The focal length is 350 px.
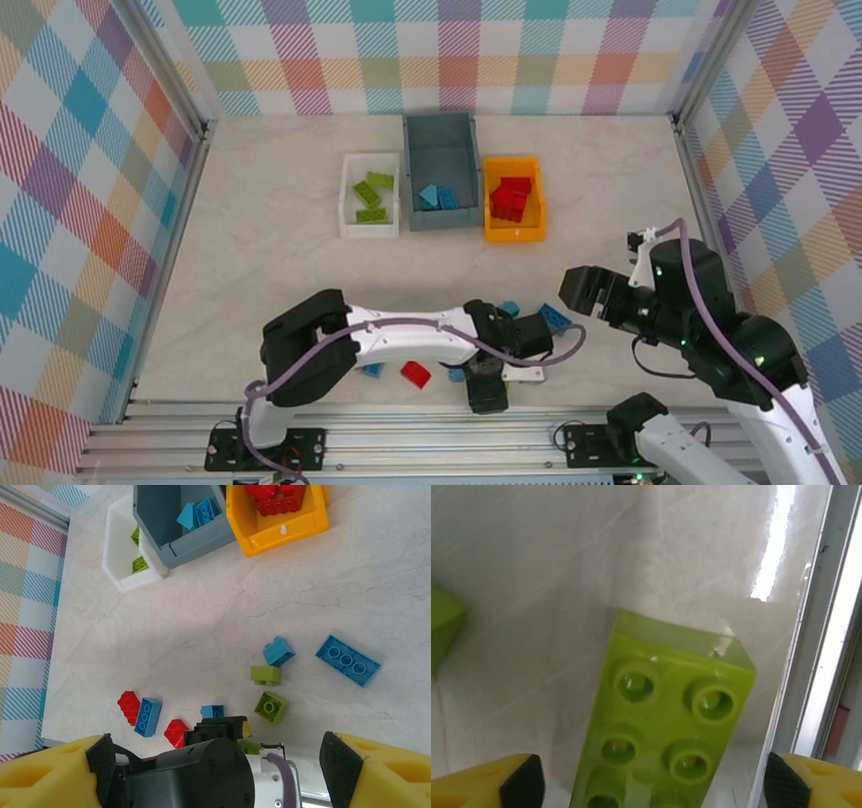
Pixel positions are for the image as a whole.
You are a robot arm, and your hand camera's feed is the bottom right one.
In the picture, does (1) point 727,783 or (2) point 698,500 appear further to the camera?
(1) point 727,783

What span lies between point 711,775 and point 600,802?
0.03m

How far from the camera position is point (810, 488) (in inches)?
2.95

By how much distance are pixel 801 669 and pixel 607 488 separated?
0.221ft

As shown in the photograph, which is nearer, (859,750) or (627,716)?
(627,716)

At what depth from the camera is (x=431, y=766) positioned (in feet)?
0.35

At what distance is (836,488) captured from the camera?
0.08 metres

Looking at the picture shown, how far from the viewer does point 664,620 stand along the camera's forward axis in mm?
87

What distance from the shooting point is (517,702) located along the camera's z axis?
96 mm

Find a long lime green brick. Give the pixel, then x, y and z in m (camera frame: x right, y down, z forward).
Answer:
(661, 755), at (0.003, 0.025, 0.079)

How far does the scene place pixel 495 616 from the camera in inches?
3.42

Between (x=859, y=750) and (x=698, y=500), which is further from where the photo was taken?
(x=859, y=750)

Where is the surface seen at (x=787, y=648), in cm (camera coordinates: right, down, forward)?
(3.6, 0.0, 8.9)

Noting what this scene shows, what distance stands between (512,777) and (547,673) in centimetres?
2.7

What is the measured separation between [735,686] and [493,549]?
0.206 ft

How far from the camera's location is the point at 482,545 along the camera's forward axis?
0.08 metres

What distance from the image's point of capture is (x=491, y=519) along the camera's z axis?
0.08 m

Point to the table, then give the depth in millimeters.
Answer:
(594, 534), 79 millimeters

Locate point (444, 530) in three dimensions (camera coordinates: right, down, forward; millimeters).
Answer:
(-46, -27, 79)

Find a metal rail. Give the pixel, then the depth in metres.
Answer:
(833,604), 0.087 metres
